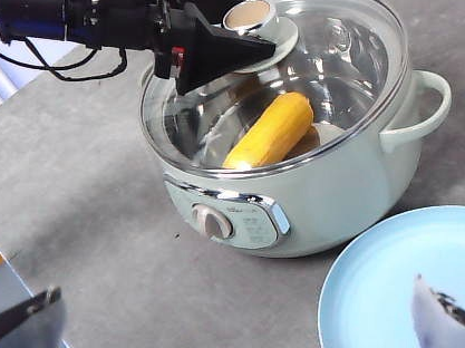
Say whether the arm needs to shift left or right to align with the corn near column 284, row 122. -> right
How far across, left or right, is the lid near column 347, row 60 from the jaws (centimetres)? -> 10.0 centimetres right
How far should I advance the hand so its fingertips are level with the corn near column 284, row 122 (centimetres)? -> 34.5 centimetres
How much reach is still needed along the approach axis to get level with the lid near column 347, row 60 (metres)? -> 0.377 metres
